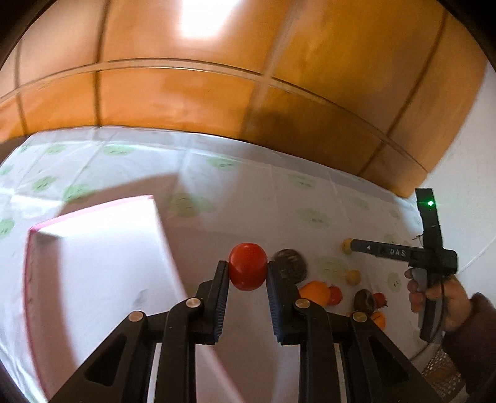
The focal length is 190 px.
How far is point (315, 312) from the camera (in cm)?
6.5
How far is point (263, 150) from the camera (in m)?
0.410
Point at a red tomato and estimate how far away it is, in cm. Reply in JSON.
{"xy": [247, 258], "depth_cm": 11.6}
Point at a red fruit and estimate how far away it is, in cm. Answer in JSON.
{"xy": [336, 295], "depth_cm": 21.2}
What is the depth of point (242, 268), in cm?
11.3
